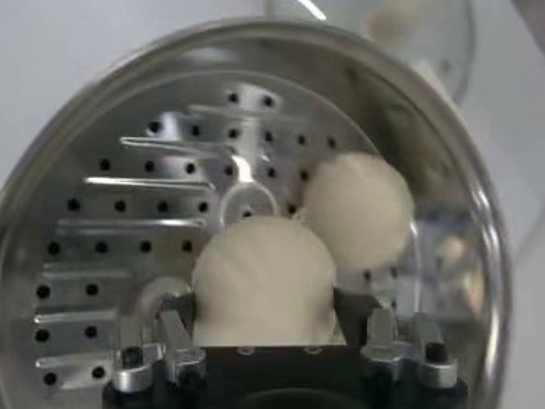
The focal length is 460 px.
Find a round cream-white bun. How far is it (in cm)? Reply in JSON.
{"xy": [357, 196], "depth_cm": 28.3}
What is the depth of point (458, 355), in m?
0.298
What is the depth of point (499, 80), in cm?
59.7
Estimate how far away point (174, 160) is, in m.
0.275
